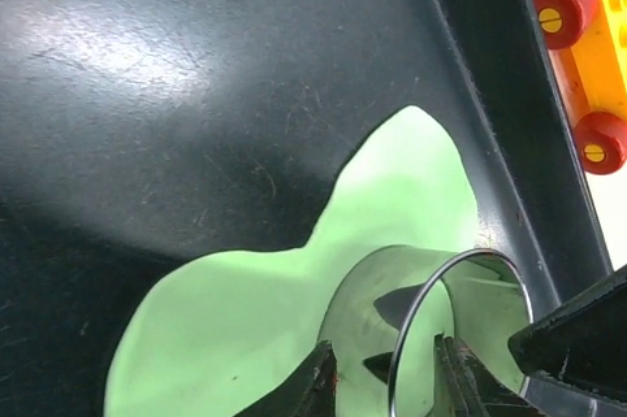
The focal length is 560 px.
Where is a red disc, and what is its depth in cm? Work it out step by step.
Location: (604, 137)
Endpoints: (598, 112), (612, 172)
Size in the image = sqrt((612 - 598)**2 + (172 - 112)**2) = 62 px
True size ~ 2.7 cm
Distance from the camera = focal length * true size / size in the image = 560 * 2.7 / 62 = 24.4 cm
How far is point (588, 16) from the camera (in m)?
0.21
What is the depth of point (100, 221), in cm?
12.5
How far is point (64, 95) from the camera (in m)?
0.12
